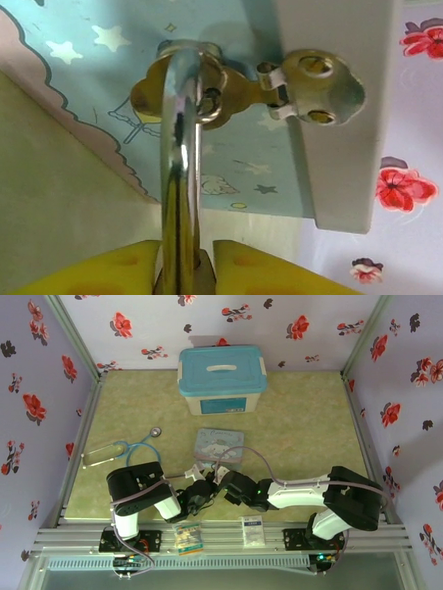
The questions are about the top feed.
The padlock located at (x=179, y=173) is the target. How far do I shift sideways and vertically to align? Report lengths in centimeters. 0.1 left / 3.1 up
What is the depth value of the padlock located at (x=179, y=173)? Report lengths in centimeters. 6.7
